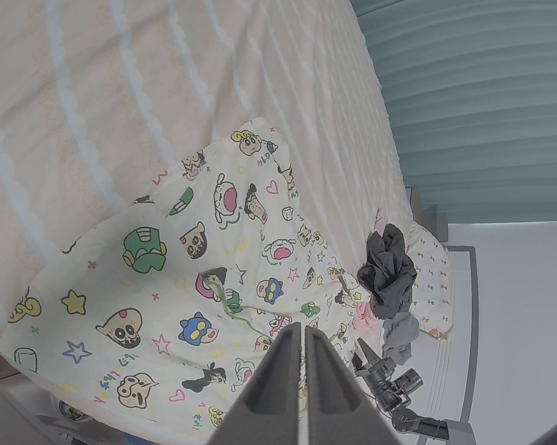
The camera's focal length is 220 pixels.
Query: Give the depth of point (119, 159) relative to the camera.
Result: About 19.2 cm
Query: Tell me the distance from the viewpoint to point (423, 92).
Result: About 105.7 cm
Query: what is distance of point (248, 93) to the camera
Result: About 31.7 cm
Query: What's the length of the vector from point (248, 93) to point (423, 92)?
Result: About 133.7 cm
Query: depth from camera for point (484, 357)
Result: About 72.7 cm
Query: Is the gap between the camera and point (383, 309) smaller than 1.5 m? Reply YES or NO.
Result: YES
